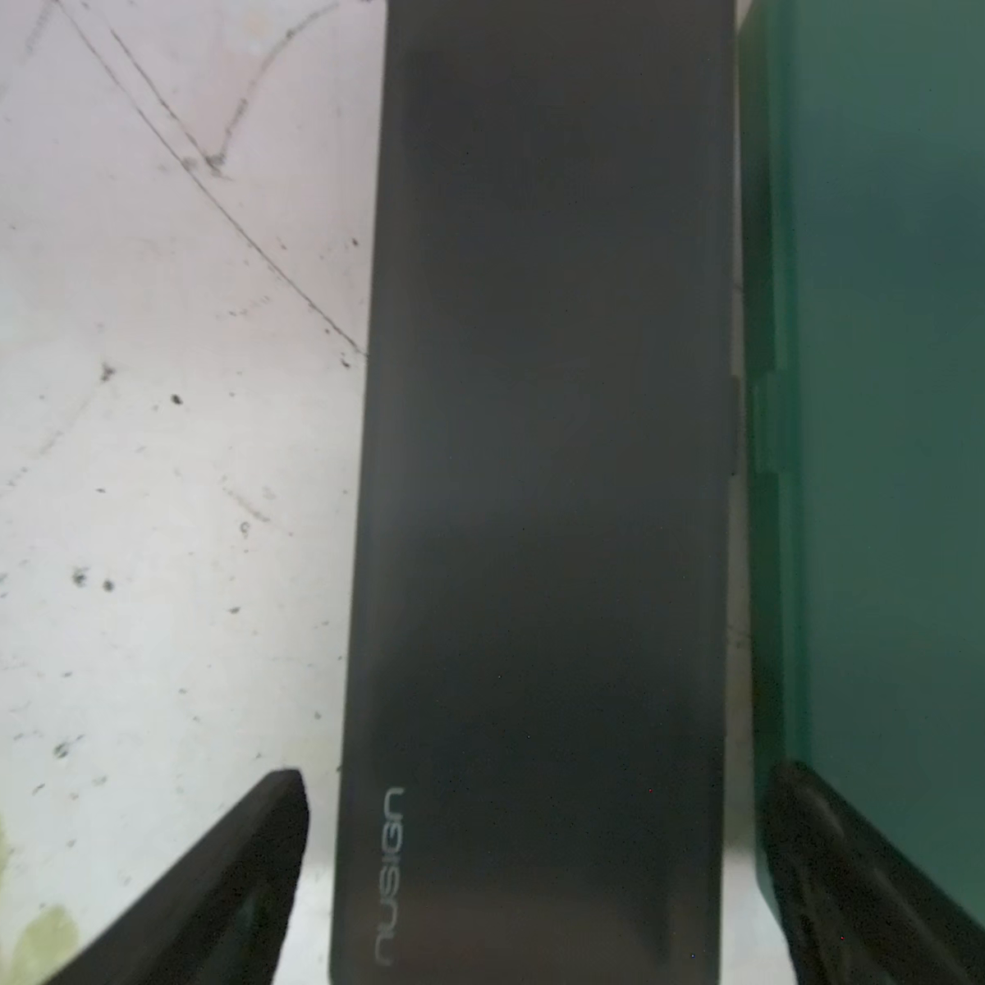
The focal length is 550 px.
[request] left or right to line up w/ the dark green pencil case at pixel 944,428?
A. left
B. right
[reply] B.
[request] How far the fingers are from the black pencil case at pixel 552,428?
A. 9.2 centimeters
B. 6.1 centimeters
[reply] B.
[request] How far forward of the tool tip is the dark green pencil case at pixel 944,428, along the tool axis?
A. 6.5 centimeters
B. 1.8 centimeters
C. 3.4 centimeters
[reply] C.
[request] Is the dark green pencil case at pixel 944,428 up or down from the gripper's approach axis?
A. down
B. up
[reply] B.
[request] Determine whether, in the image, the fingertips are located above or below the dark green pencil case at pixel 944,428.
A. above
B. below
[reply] B.
